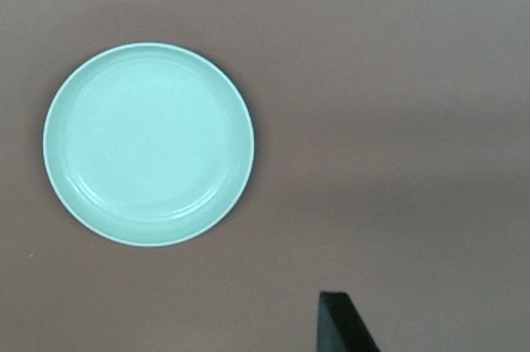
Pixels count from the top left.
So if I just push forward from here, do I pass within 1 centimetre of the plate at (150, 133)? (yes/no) no
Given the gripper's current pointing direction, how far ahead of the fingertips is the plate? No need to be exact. about 40 centimetres
